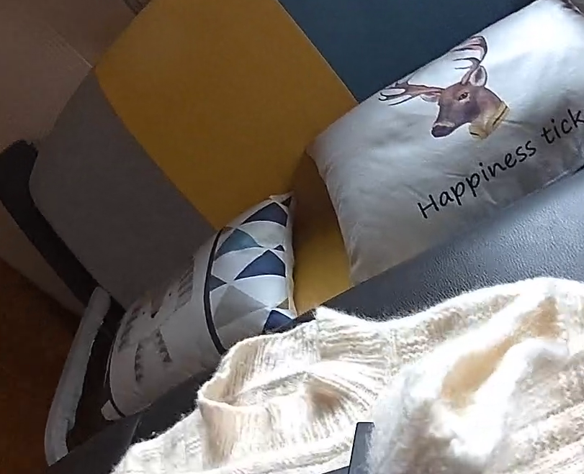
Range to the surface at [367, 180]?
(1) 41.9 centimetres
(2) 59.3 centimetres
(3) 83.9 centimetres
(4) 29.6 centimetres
(2) 59.3 centimetres

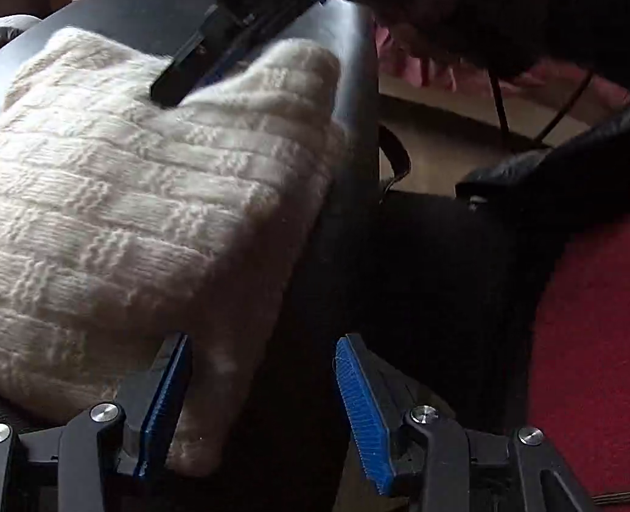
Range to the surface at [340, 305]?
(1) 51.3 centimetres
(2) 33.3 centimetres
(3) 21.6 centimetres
(3) 21.6 centimetres

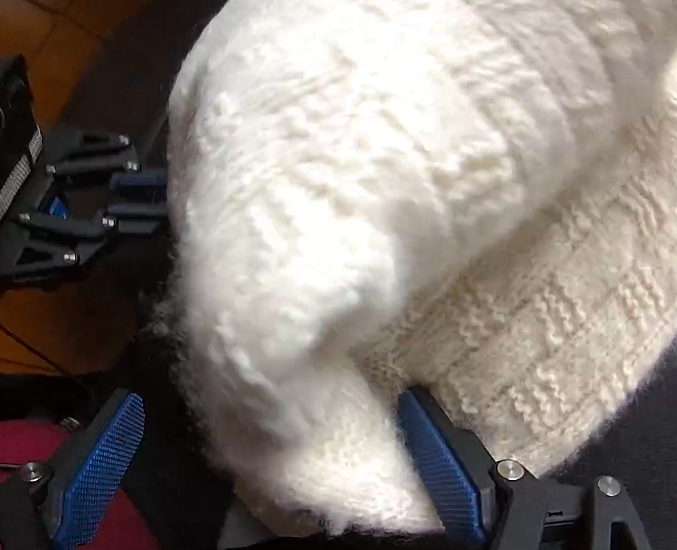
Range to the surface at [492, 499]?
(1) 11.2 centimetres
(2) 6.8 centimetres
(2) 6.8 centimetres

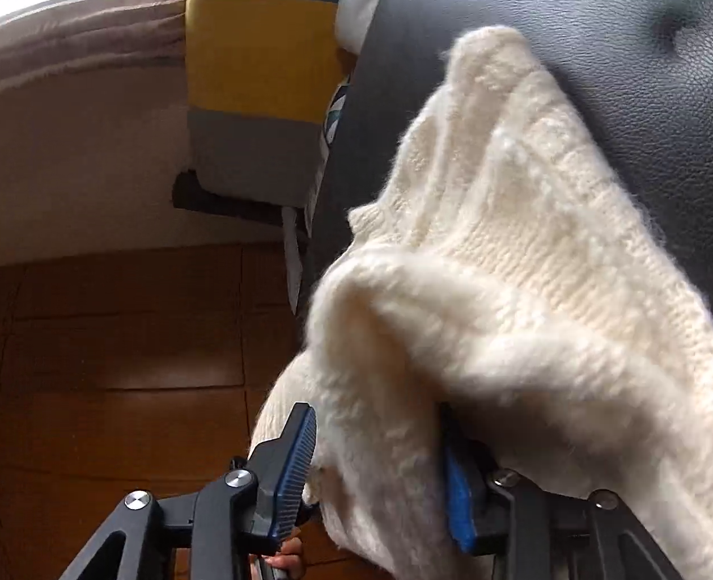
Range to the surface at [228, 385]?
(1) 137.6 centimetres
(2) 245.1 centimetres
(1) 137.6 centimetres

